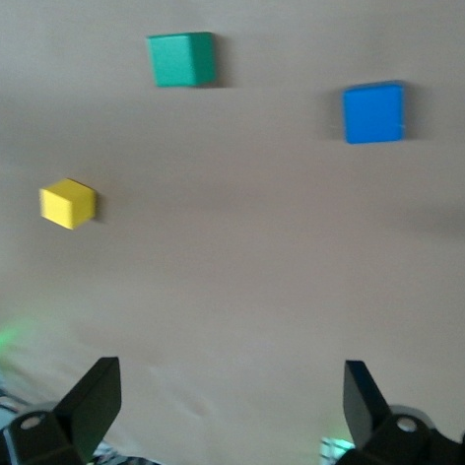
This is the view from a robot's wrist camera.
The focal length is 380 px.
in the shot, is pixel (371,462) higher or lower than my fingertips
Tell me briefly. In the shot, pixel (371,462) appears lower than the fingertips.
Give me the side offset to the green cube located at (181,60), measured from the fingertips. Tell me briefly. Should be 2.6 inches left.
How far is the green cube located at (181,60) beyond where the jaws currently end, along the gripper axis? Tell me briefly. Around 9.6 inches forward.
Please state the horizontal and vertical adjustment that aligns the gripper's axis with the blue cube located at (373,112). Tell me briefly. 4.5 inches right and 5.7 inches up to line up with the blue cube located at (373,112).
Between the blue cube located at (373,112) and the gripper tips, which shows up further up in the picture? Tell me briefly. The blue cube located at (373,112) is further up in the picture.
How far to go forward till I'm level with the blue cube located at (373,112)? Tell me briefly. That'd be 7.9 inches.
